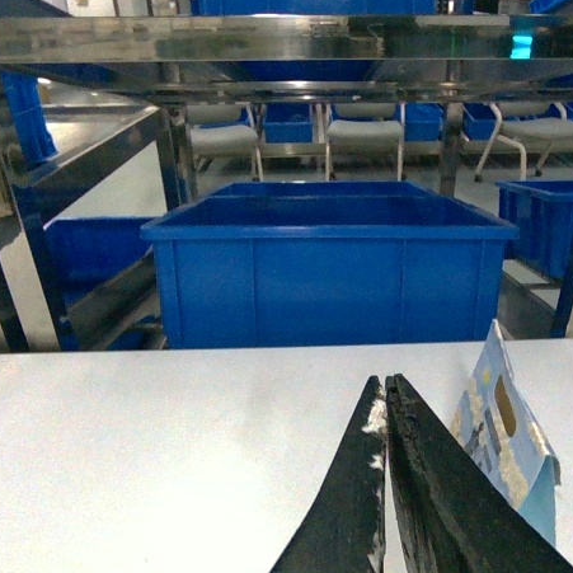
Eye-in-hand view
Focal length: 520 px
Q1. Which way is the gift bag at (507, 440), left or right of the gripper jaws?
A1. right

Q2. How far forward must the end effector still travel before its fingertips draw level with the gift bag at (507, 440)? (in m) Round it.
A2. 0.14

